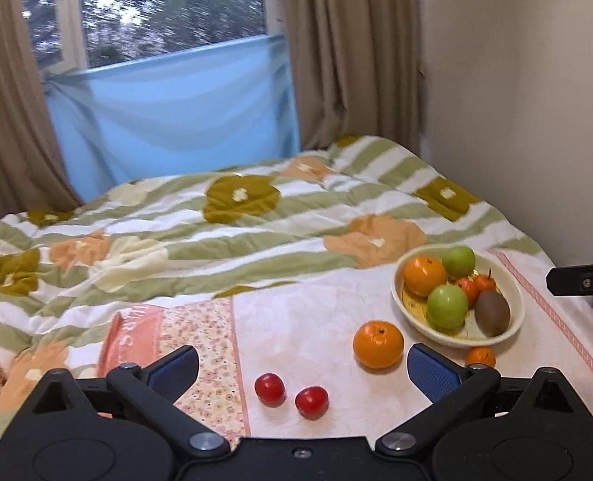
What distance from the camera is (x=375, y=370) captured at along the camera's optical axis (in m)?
0.340

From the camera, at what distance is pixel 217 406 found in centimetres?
31.5

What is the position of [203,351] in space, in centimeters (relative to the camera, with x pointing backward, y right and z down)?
(-38.5, -11.9, 13.9)

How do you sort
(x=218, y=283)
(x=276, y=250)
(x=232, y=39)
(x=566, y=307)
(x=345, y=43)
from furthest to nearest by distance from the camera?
(x=232, y=39) → (x=345, y=43) → (x=276, y=250) → (x=218, y=283) → (x=566, y=307)

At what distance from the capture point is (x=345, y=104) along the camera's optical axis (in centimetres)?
123.9

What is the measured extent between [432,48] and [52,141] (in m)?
1.744

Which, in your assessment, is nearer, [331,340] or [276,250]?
[331,340]

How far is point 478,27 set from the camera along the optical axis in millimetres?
907

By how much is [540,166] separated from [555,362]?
855 millimetres

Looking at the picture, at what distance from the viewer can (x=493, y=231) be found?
0.785m

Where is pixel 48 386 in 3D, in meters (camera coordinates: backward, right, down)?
(-0.069, -0.076, 0.041)

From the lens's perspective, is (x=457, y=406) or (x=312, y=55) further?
(x=312, y=55)

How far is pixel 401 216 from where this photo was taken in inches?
35.92

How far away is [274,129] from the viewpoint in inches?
60.45

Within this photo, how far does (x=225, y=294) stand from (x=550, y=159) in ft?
3.562

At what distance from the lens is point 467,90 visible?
1.105 m

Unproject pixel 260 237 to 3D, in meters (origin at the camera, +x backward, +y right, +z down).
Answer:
(-0.890, -0.100, -0.009)

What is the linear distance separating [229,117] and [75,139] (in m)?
0.763

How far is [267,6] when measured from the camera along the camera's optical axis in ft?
3.979

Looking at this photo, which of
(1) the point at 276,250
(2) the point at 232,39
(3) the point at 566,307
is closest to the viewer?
(3) the point at 566,307

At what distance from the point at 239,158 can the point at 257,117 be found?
0.218 metres

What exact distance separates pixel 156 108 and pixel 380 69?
1021 mm

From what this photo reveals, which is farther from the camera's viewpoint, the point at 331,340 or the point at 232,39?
the point at 232,39
